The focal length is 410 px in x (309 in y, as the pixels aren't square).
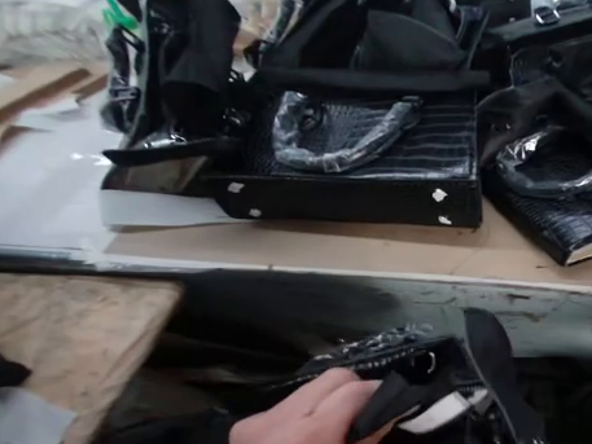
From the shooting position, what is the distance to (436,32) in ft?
1.255

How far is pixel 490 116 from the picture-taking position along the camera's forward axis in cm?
38.3

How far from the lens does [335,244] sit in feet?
1.432

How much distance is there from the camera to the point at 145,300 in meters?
0.499

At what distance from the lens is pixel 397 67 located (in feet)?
1.398

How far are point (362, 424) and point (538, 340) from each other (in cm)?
34.2

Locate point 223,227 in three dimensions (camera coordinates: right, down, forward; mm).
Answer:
(-70, 11, 509)

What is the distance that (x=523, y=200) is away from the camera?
1.218 feet

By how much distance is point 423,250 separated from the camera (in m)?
0.390

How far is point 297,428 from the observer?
0.583ft

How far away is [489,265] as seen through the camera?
1.140 feet

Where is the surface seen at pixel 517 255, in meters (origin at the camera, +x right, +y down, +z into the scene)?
(0.195, 0.031, 0.345)

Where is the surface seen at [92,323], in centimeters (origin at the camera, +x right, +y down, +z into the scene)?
(-18.8, 13.7, 49.4)

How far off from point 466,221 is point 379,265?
0.327 ft

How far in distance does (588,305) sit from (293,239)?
1.013 ft
